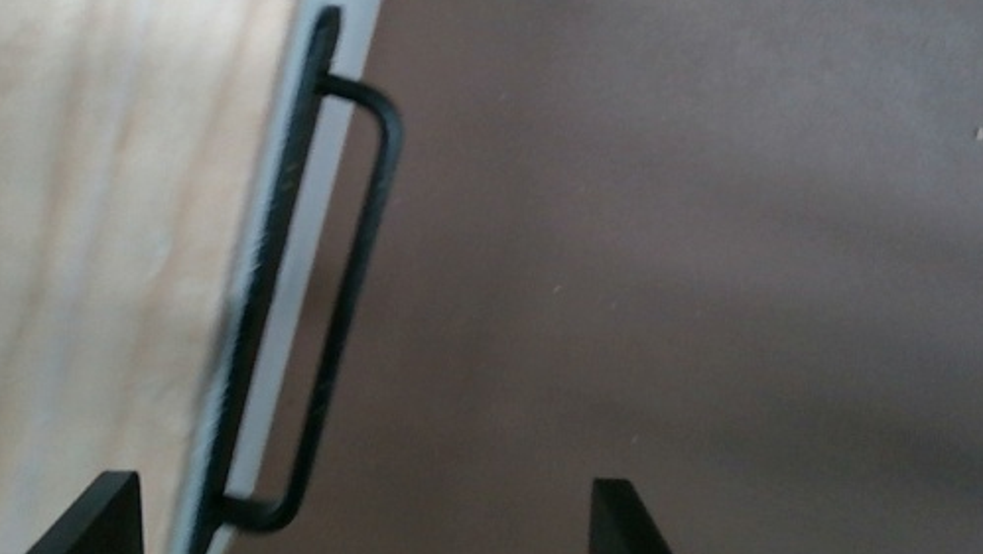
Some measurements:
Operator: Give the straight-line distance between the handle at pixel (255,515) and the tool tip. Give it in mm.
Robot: 102 mm.
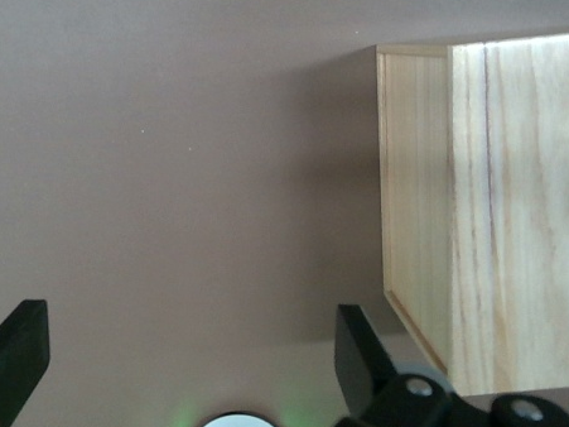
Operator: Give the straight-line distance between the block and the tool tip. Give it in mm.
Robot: 372 mm.
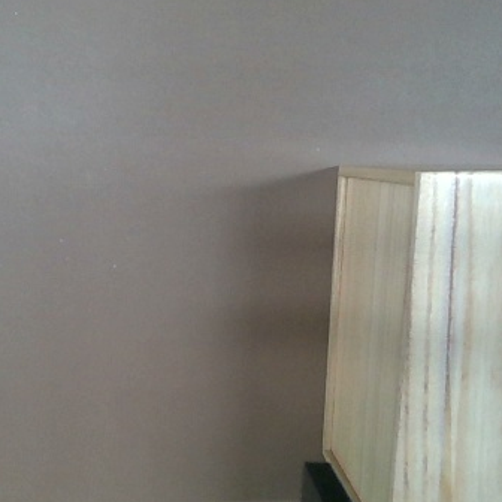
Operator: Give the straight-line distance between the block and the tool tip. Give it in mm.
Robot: 408 mm.
